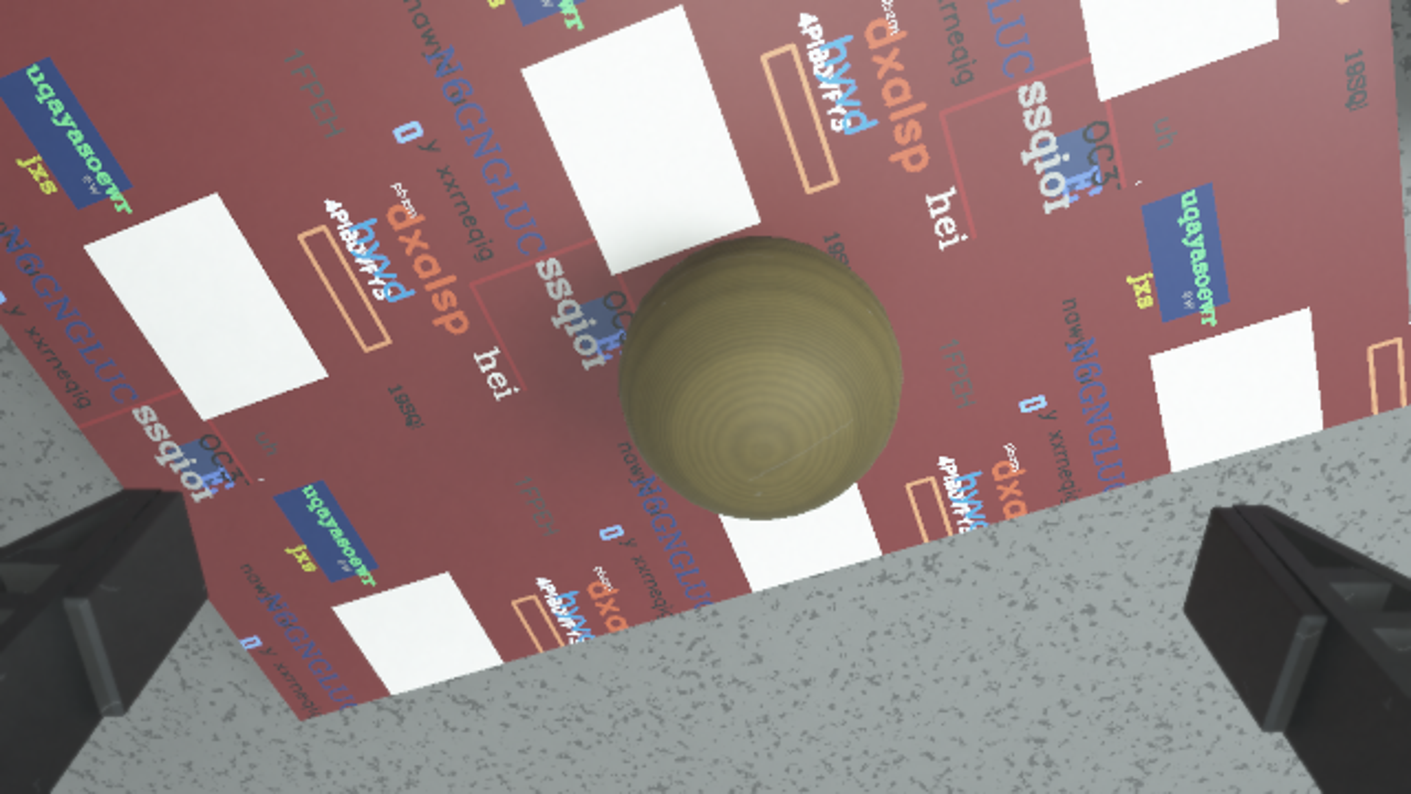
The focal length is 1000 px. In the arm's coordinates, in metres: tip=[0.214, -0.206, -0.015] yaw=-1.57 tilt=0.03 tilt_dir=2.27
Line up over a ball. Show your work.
Ball: pixel (759, 378)
Going straight down, the gripper lands at: (704, 405)
Gap right in the picture ~ 0.006 m
Gap up in the picture ~ 0.004 m
Picture right, in the arm's axes = (cos(yaw), sin(yaw)) = (cos(-1.57), sin(-1.57)) = (0.001, -1.000)
Picture up, in the arm's axes = (-sin(yaw), cos(yaw)) = (1.000, 0.001)
Move = gap right * picture right + gap up * picture up = 0.006 * (0.001, -1.000) + 0.004 * (1.000, 0.001) = (0.004, -0.006) m
New position = tip + move = (0.214, -0.206) + (0.004, -0.006) = (0.218, -0.212) m
Length of the move = sqrt(0.004**2 + (-0.006)**2) = 0.007 m
Already lined up (within 0.02 m)? 0.007 < 0.02, so yes
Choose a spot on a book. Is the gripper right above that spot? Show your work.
Book: pixel (528, 170)
Going straight down, the gripper lands at: (704, 405)
Gap right in the picture ~ -0.028 m
Gap up in the picture ~ 0.019 m
Picture right, in the arm's axes = (cos(yaw), sin(yaw)) = (cos(-1.57), sin(-1.57)) = (0.001, -1.000)
Picture up, in the arm's axes = (-sin(yaw), cos(yaw)) = (1.000, 0.001)
Move = gap right * picture right + gap up * picture up = -0.028 * (0.001, -1.000) + 0.019 * (1.000, 0.001) = (0.019, 0.028) m
New position = tip + move = (0.214, -0.206) + (0.019, 0.028) = (0.233, -0.178) m
Length of the move = sqrt(0.019**2 + 0.028**2) = 0.034 m
Lined up (within 0.02 m)? 0.034 >= 0.02, so no
